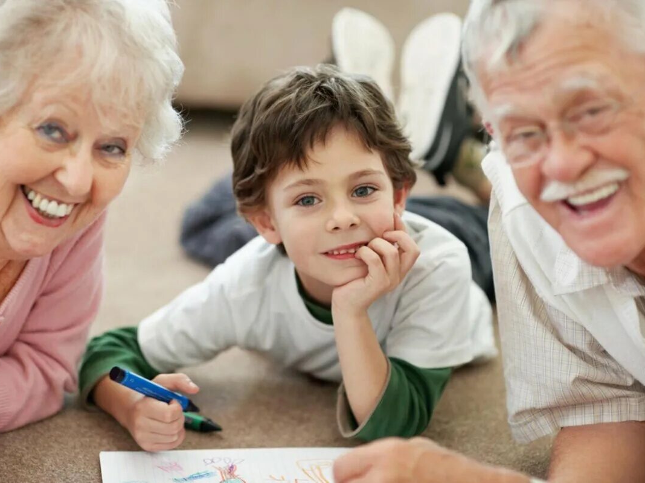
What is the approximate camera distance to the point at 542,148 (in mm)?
949

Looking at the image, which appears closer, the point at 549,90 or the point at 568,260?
the point at 549,90

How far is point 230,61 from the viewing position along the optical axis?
284cm

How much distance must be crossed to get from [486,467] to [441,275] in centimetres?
45

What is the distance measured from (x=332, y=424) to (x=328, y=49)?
5.40 ft

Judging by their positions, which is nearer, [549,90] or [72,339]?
[549,90]

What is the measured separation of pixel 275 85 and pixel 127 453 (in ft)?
1.85

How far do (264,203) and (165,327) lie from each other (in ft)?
0.89

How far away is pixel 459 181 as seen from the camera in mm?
2252

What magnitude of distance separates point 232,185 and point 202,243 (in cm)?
62

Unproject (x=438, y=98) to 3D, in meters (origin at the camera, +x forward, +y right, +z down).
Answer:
(2.15, 0.27, -0.33)

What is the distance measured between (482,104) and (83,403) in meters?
0.78

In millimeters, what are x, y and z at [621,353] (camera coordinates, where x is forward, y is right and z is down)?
(1104, 357, 133)

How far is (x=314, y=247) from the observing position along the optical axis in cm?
128

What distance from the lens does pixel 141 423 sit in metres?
1.25

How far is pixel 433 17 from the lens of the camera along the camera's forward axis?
2.28 m

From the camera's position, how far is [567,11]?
0.92 metres

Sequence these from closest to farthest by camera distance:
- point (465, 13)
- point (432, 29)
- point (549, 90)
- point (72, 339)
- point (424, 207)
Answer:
point (549, 90) < point (72, 339) < point (424, 207) < point (432, 29) < point (465, 13)

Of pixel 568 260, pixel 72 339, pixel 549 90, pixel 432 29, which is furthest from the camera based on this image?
pixel 432 29

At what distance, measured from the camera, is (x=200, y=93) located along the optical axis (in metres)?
2.88

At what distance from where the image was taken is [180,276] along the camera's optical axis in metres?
1.94

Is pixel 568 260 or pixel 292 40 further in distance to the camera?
pixel 292 40

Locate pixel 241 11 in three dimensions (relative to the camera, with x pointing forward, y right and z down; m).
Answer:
(2.81, -0.25, -0.71)
